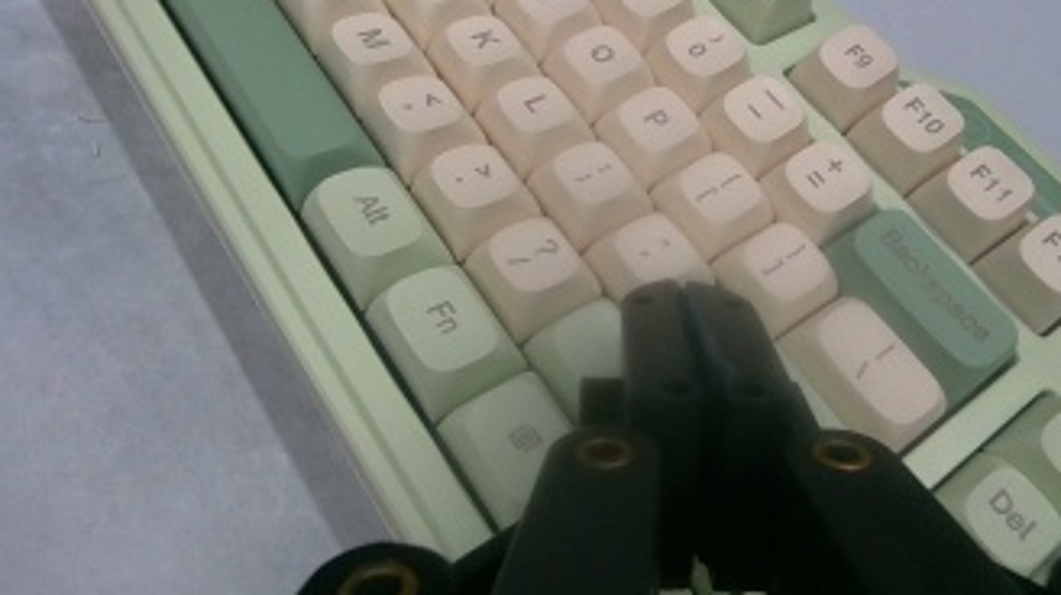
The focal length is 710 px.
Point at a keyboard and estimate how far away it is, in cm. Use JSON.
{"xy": [503, 124], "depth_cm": 13.2}
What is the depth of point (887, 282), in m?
0.125
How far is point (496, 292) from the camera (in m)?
0.116
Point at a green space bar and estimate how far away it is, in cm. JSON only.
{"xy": [289, 108], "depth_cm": 12.4}
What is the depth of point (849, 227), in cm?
13.4
